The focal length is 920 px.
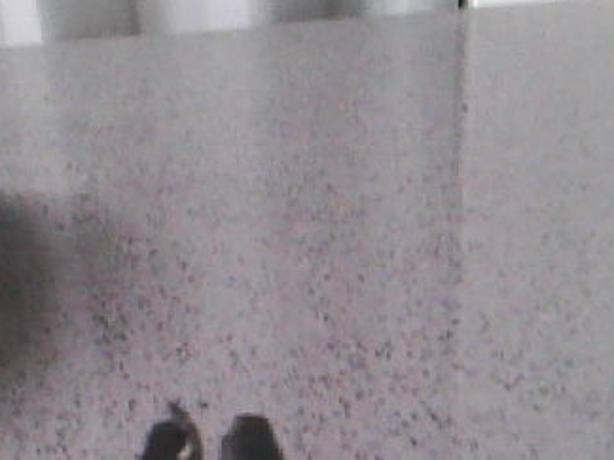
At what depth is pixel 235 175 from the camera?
1.348ft

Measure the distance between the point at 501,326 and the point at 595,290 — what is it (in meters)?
0.04

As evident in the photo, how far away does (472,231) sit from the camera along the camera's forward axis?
1.164 ft

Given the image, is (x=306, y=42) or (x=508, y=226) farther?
(x=306, y=42)

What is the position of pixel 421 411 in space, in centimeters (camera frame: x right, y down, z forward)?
(3.1, 4.9, 25.7)

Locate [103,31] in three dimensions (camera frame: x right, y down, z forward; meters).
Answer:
(-0.148, -0.145, 0.663)

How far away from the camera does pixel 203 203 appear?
1.263 feet

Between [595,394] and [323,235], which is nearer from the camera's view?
[595,394]

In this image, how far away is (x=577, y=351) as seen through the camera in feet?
0.93

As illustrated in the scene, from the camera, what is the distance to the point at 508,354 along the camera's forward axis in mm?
281

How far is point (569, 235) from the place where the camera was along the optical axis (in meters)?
0.35

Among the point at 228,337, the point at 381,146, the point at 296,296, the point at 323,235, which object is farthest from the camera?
the point at 381,146

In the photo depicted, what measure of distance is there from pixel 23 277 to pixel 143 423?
0.339ft

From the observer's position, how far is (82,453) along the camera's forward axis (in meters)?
0.24

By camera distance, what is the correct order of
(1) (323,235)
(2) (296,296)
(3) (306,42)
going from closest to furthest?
(2) (296,296), (1) (323,235), (3) (306,42)

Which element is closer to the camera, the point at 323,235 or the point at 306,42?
the point at 323,235

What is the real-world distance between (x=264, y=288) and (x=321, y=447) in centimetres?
8.5

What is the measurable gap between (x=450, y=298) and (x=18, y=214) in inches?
7.17

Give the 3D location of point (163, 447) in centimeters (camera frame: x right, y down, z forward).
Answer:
(-1.6, 2.4, 10.2)

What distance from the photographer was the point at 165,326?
0.30 metres

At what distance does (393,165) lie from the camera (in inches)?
16.30

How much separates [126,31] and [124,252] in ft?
1.21

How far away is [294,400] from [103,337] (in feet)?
0.23
